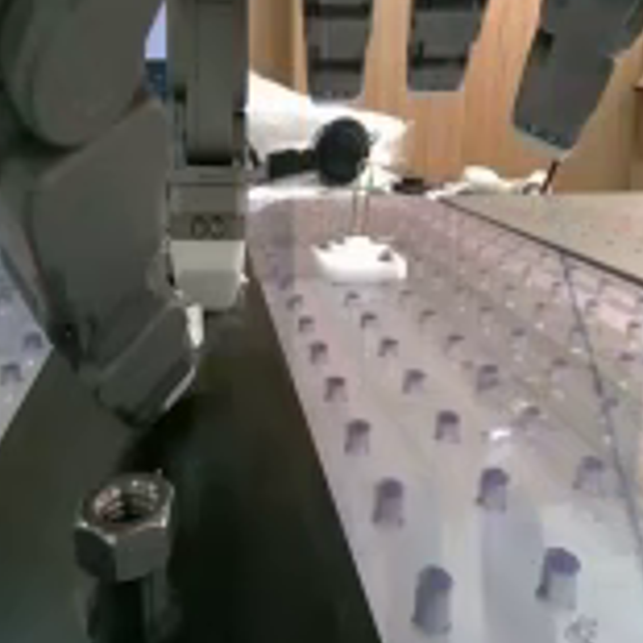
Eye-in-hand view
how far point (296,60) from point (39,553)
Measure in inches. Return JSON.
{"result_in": 101.1}
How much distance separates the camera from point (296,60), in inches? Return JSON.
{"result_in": 98.2}
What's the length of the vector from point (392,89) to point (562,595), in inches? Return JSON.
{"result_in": 105.3}
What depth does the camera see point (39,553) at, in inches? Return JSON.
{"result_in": 3.7}
